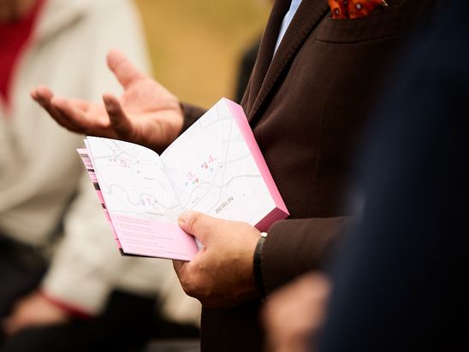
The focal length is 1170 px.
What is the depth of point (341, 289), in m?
0.905
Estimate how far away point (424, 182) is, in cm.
88.5
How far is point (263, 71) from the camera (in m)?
1.345
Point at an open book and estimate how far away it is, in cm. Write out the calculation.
Pixel: (182, 184)
Opposite edges: (100, 199), (266, 167)
Size in pixels = √((266 − 100)² + (199 − 167)²) = 169 px
Real size ≈ 19.0 cm
Distance from the camera = focal length × real size / size in pixels = 1170 × 19.0 / 169 = 131.5 cm
